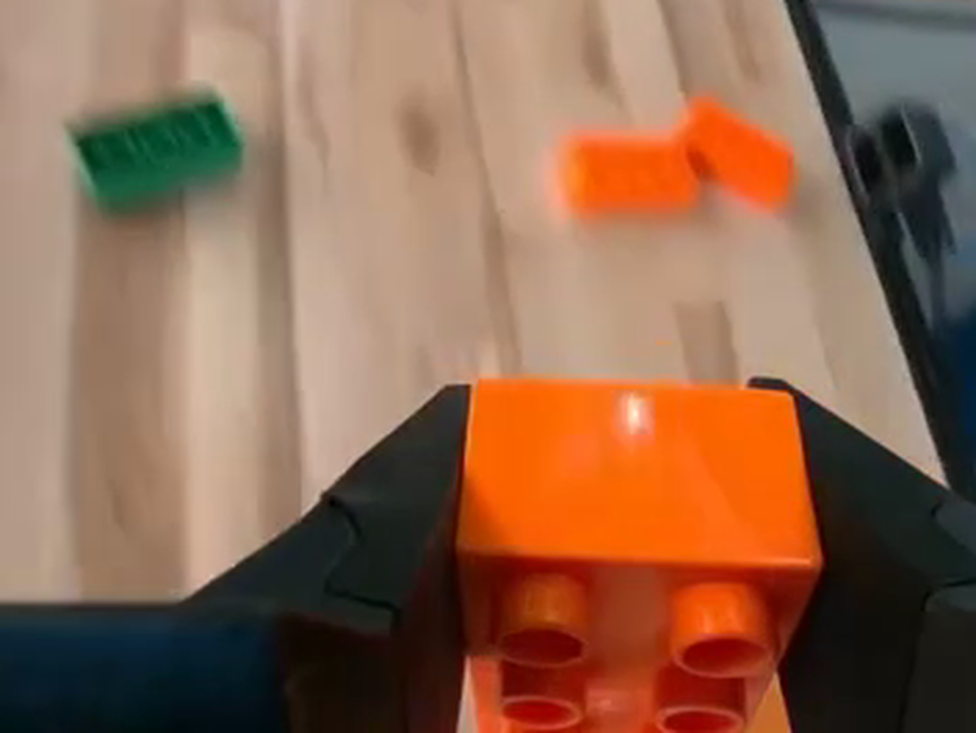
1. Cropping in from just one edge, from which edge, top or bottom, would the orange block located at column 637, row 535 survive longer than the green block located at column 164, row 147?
top
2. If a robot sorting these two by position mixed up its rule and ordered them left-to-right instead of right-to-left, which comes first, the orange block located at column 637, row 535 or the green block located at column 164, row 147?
the green block
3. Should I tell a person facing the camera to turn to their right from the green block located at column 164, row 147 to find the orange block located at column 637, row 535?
no
